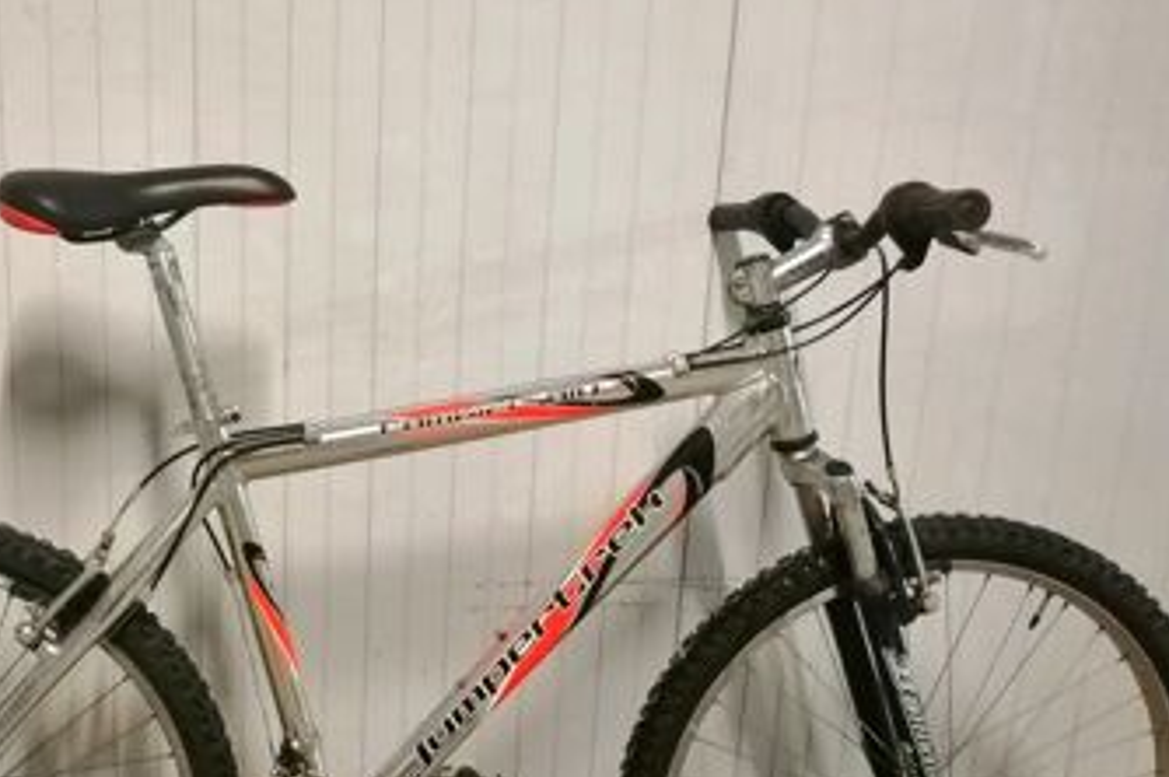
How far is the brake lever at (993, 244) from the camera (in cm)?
107.6
